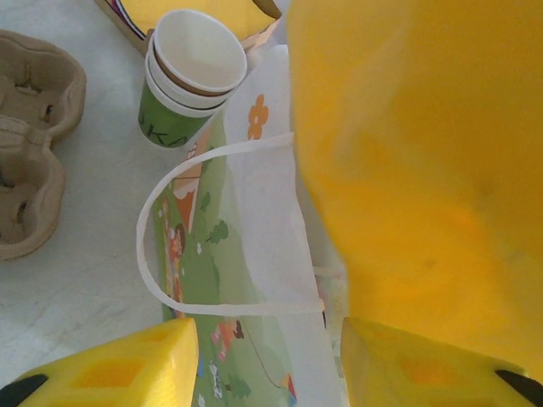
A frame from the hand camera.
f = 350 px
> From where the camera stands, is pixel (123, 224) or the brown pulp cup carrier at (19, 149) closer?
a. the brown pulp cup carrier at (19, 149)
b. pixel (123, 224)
a
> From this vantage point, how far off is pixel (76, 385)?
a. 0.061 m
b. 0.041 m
a
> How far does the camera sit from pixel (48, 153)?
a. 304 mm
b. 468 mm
a
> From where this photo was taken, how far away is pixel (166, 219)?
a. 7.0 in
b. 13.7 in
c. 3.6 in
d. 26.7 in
b
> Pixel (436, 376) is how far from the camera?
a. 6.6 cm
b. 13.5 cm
a
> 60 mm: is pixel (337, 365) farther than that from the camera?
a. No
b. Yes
b
